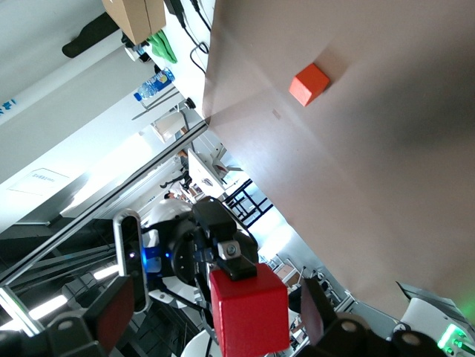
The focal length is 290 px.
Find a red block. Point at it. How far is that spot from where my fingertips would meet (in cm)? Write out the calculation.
Where the fingertips would meet: at (220, 284), depth ≈ 16.4 cm
Red block: at (249, 306), depth ≈ 17.5 cm
Ahead = object depth − fingertip depth = 17.5 − 16.4 = 1.1 cm
Right of the fingertips ≈ 1.7 cm
Down from the fingertips ≈ 1.8 cm
Straight-line distance = √(ahead² + right² + down²) = √(1.1² + 1.7² + 1.8²) = 2.7 cm
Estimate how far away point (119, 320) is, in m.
0.132
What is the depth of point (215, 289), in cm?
18.6
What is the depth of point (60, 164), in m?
2.559
